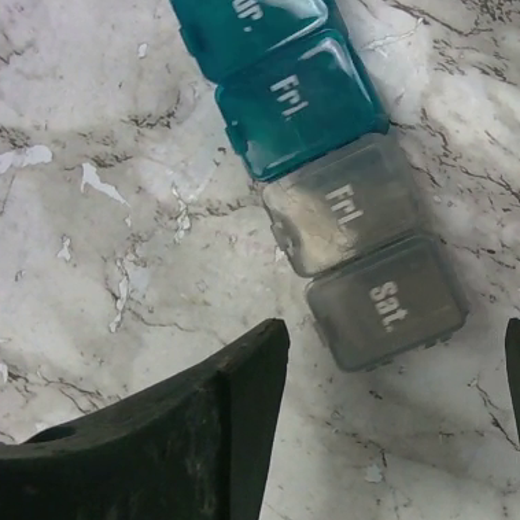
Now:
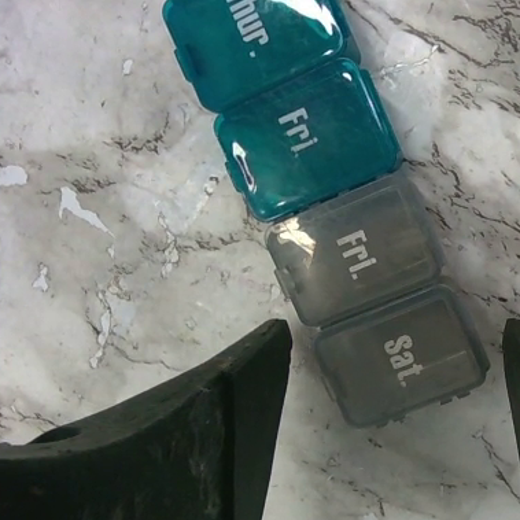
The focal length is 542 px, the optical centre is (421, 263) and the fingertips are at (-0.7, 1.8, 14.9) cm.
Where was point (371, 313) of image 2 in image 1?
[360, 262]
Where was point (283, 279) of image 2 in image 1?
[278, 233]
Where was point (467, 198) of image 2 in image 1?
[454, 157]
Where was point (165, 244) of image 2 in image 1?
[177, 212]
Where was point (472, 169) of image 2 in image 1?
[458, 130]
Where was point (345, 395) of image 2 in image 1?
[336, 341]
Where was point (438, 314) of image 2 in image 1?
[420, 261]
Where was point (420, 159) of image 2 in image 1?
[410, 123]
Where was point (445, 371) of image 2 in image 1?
[428, 315]
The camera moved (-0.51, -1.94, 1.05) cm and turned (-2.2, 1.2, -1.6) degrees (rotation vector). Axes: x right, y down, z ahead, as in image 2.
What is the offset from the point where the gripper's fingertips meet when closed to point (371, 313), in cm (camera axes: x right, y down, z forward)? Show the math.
Match in image 1: (360, 262)
Lens distortion: small
Corrected for the turn = (360, 262) rotated by (2.2, -1.2, 1.6) degrees = (349, 239)
Parallax in y = 239 - 313 = -74 px
Pixels from centre = 239 - 263 = -24 px
Depth = (focal length · move down - pixels from centre · move ahead) / parallax = (542 · (-1.94) - (-24) · 1.05) / (-74) = (-1051.48 - (-25.2)) / (-74) = -1026.28 / (-74) = 13.9 cm
Right of the camera = (x - centre x) · depth / focal length = (371 - 421) · 13.9 / 542 = -1.3 cm
Down from the camera = (y - centre y) · depth / focal length = (313 - 263) · 13.9 / 542 = 1.3 cm
From the fingertips = (right, down, depth) - fingertips = (-1.3, 1.3, 13.9) - (-0.7, 1.8, 14.9) = (-0.6, -0.5, -1.0) cm
Is that point where the fingertips would close? maybe
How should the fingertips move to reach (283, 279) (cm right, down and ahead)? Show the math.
Match in image 1: (278, 233)
Lens distortion: small
Corrected for the turn = (278, 233) rotated by (2.2, -1.2, 1.6) degrees = (267, 208)
Parallax in y = 208 - 279 = -71 px
Pixels from centre = 208 - 263 = -55 px
Depth = (focal length · move down - pixels from centre · move ahead) / parallax = (542 · (-1.94) - (-55) · 1.05) / (-71) = (-1051.48 - (-57.75)) / (-71) = -993.73 / (-71) = 14.0 cm
Right of the camera = (x - centre x) · depth / focal length = (283 - 421) · 14.0 / 542 = -3.6 cm
Down from the camera = (y - centre y) · depth / focal length = (279 - 263) · 14.0 / 542 = 0.4 cm
From the fingertips = (right, down, depth) - fingertips = (-3.6, 0.4, 14.0) - (-0.7, 1.8, 14.9) = (-2.9, -1.4, -0.9) cm
Is that point where the fingertips would close? maybe
